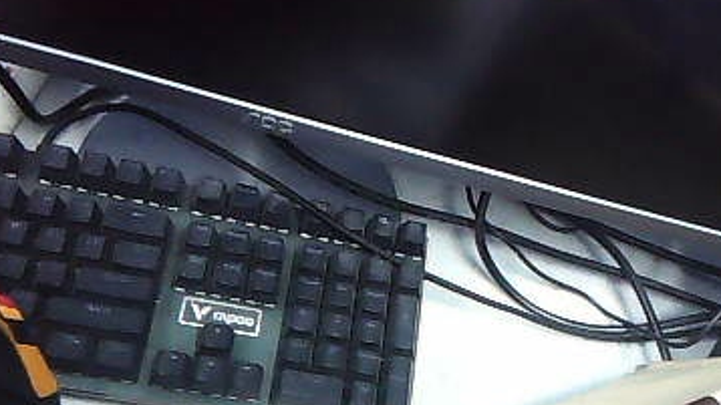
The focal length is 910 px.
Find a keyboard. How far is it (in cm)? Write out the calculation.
Pixel: (166, 293)
Edges: (145, 403), (188, 181)
Apparent size = sqrt((188 - 145)^2 + (403 - 181)^2) = 226 px
Actual size: about 13.2 cm
Depth = focal length * actual size / apparent size = 910 * 13.2 / 226 = 53.2 cm
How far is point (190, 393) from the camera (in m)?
0.490
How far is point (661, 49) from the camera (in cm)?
39.8
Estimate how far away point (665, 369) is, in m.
0.572
